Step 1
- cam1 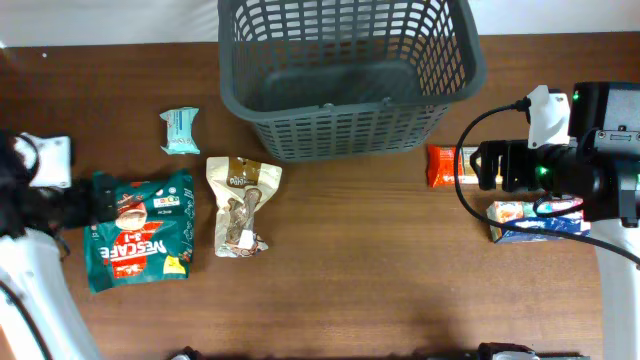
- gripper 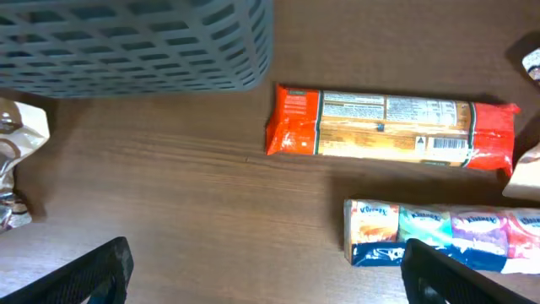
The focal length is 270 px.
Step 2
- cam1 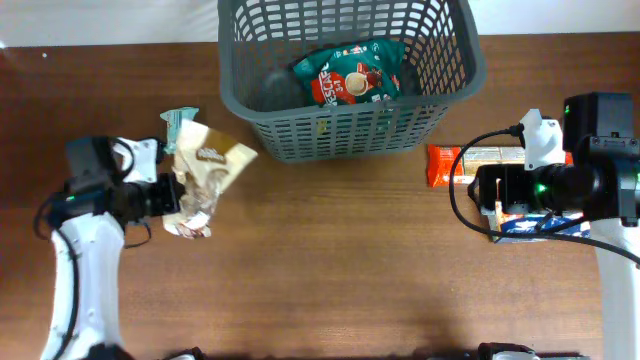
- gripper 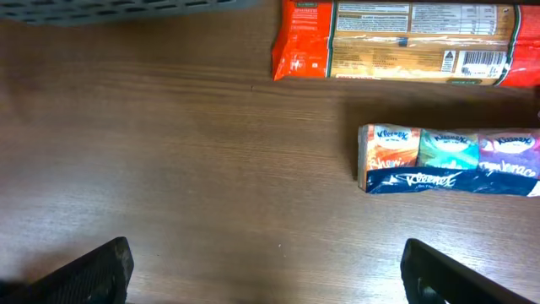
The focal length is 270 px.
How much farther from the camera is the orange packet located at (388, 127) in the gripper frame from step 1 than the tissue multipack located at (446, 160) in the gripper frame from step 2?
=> 3.0 inches
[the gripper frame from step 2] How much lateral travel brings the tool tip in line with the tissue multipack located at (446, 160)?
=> Right: 6.8 inches
